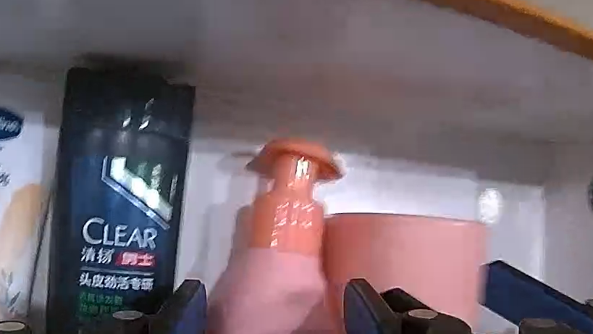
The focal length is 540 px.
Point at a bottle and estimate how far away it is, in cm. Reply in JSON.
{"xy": [126, 127], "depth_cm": 15.3}
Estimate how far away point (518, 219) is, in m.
0.23
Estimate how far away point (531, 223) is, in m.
0.23
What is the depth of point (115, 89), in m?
0.15
